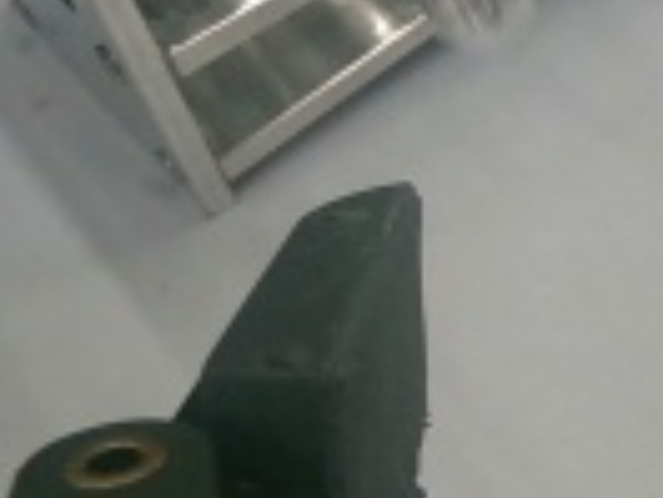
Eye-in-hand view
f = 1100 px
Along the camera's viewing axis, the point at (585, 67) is 248 millimeters out.
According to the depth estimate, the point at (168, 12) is 219 millimeters from the camera.
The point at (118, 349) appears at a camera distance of 231 millimeters.
